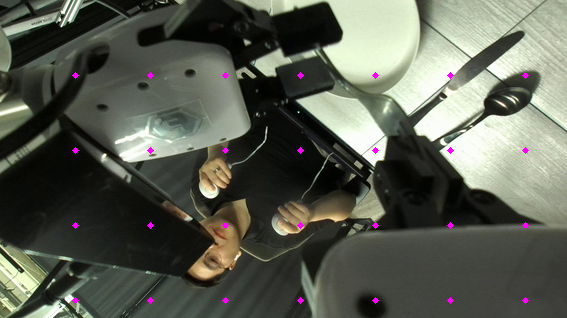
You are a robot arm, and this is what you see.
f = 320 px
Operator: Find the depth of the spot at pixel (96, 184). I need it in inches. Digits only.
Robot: 4.6
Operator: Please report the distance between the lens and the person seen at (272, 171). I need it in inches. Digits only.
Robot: 39.1
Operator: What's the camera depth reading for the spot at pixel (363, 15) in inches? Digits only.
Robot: 18.2
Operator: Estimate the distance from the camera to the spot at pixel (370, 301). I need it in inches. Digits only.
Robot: 2.7
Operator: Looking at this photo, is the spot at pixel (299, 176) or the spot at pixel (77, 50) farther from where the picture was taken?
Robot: spot at pixel (299, 176)
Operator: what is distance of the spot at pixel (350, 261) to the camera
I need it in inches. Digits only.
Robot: 3.0
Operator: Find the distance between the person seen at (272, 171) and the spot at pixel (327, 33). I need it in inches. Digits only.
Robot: 31.7
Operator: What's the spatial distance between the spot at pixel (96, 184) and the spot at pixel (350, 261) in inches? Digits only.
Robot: 3.7
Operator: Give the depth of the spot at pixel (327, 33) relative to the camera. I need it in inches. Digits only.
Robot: 7.7
